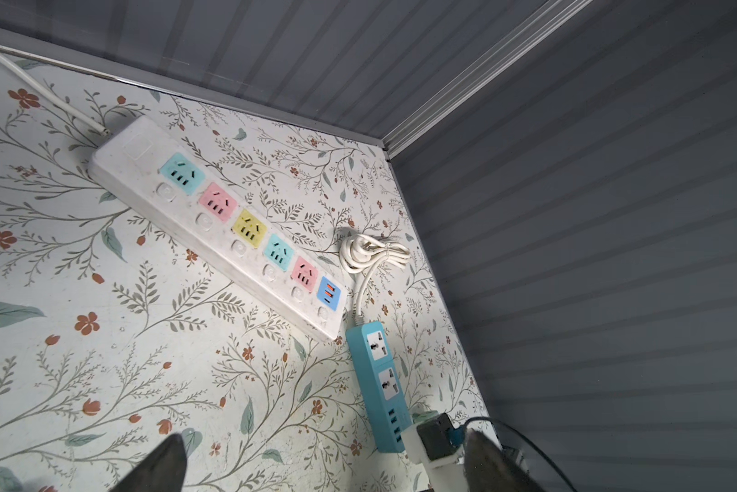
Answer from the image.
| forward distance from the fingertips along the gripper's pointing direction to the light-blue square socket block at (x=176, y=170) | 0.261 m |
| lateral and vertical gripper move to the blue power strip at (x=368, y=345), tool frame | 0.063 m right and 0.180 m down |
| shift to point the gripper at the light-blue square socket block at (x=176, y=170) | 0.146 m left and 0.036 m up |
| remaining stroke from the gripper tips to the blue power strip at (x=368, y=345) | 0.270 m |
